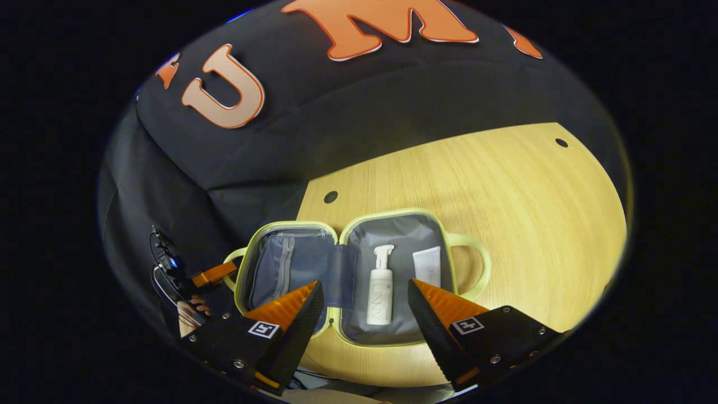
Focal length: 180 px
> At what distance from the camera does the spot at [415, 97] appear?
36.3 centimetres or so.
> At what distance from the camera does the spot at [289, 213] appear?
75.4 centimetres or so.
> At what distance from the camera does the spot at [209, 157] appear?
45.7 centimetres or so.
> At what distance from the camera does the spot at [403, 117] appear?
43.2 centimetres or so.
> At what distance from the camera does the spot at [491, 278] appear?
25.4 centimetres or so.
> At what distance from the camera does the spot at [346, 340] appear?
24.1 centimetres or so.
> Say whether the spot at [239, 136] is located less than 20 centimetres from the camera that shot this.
nope
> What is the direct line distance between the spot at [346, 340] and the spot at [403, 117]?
Straight line: 59.9 centimetres.
